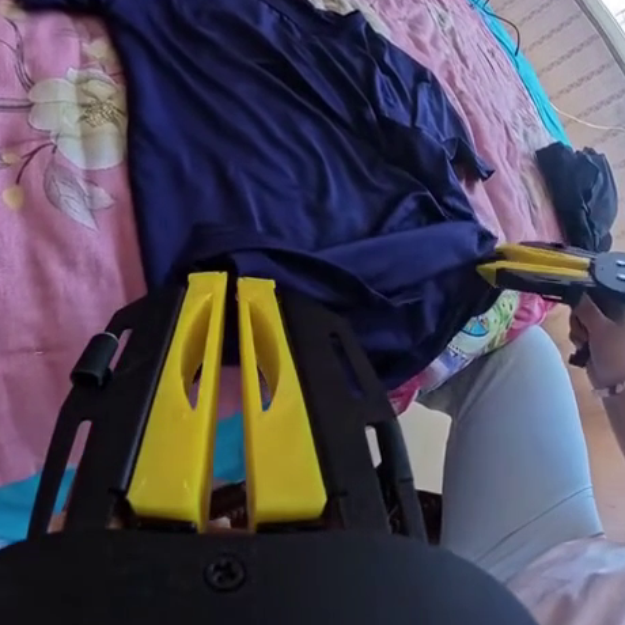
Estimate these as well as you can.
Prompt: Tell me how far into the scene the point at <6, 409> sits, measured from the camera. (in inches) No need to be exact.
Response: 6

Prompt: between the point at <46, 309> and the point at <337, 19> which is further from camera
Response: point at <337, 19>

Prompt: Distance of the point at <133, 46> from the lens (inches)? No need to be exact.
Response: 8

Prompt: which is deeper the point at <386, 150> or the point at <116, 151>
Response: point at <386, 150>

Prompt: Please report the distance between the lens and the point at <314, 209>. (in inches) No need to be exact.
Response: 11

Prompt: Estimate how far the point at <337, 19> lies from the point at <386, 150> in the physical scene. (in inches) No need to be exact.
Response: 7

